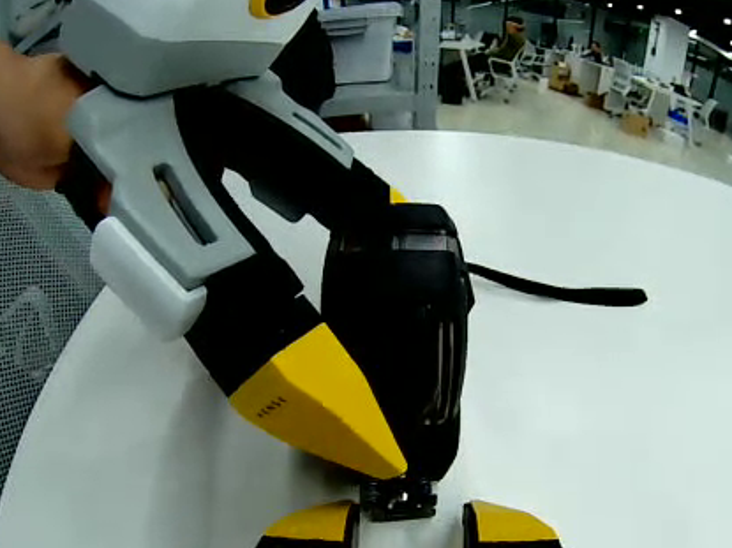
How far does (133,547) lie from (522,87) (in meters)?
5.442

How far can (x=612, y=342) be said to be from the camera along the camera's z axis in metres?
0.181

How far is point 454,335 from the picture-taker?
10.2 cm

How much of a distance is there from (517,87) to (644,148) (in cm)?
196.4

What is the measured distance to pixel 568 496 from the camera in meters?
0.118

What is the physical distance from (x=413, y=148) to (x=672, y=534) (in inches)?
17.19

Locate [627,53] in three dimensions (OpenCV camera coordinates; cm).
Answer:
(358.7, -343.6, 376.2)

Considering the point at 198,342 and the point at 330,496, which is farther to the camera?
the point at 330,496

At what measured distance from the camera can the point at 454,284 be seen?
10.4 centimetres

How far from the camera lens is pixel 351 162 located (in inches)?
6.49

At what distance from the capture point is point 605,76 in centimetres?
355.7

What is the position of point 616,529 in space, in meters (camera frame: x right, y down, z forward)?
(0.102, 0.104, 0.101)

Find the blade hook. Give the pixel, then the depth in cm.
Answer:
[397, 501], 11.6 cm

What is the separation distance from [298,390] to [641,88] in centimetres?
501.1

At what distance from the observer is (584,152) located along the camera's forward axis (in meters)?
0.445

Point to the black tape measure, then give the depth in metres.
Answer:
(397, 330), 0.102 metres

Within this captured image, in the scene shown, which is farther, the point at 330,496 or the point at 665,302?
the point at 665,302

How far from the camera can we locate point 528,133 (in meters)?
2.854

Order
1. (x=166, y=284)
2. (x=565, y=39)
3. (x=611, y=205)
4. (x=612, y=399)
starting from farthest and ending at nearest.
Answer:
(x=565, y=39) → (x=611, y=205) → (x=612, y=399) → (x=166, y=284)
